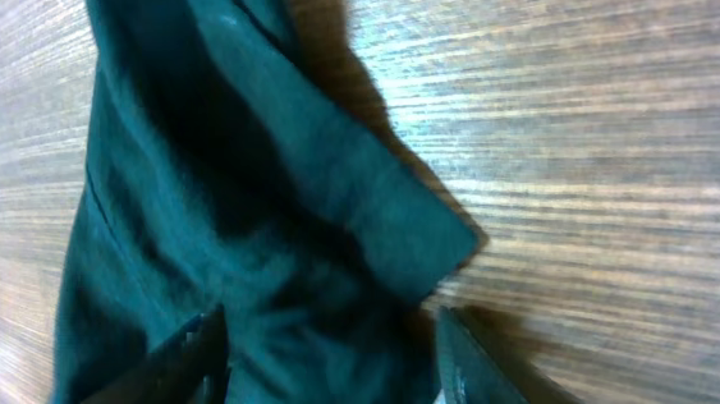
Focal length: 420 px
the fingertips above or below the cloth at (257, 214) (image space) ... below
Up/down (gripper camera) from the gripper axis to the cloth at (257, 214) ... up
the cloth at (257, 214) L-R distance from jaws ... 2 centimeters left
